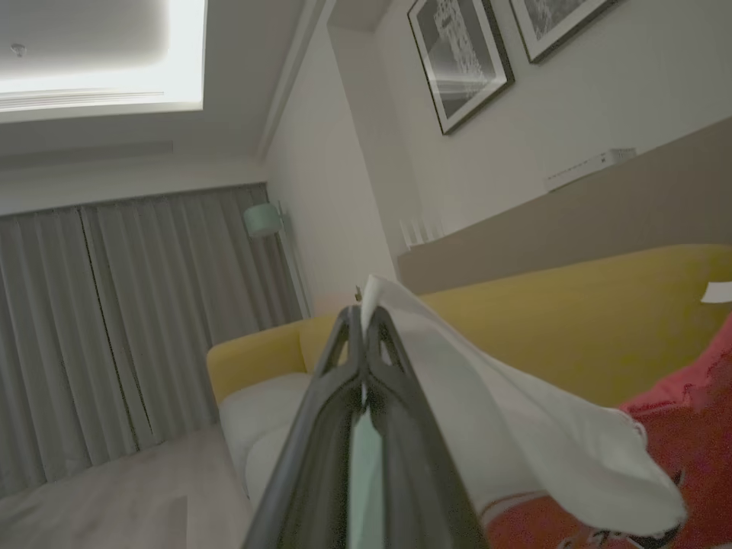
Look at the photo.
the depth at the surface at [109, 405] (m)? Tell me briefly.
Answer: The surface at [109, 405] sits about 2.76 m away.
Depth estimate for the surface at [276, 263], please. Measure in m. Tell me briefly.
Answer: That's 3.52 m.
How far are the surface at [711, 315] and the surface at [129, 296] from each other (m)? Tell me briefly.
Answer: Somewhere around 3.43 m.
